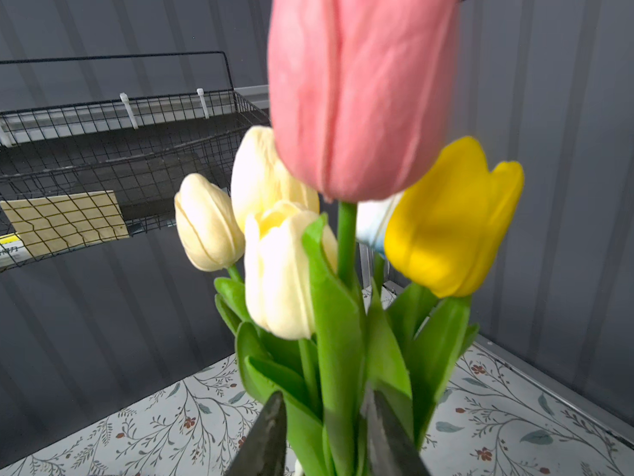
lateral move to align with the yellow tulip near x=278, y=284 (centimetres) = left 1.7
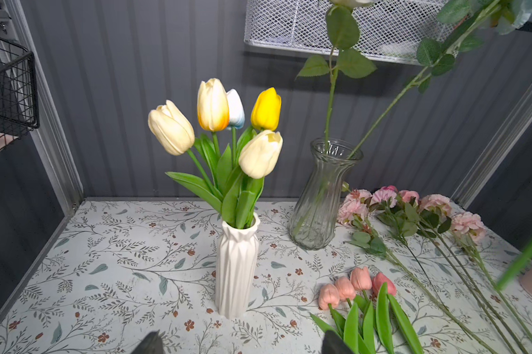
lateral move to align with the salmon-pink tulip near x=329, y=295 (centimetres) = right 15.6
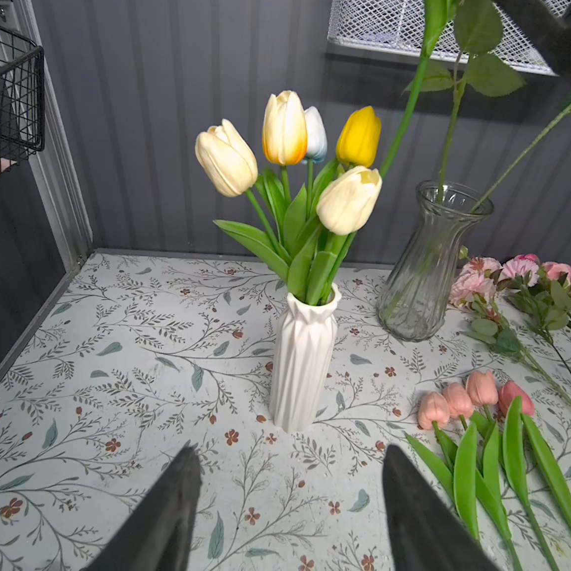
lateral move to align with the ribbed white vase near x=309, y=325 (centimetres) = right 2.0
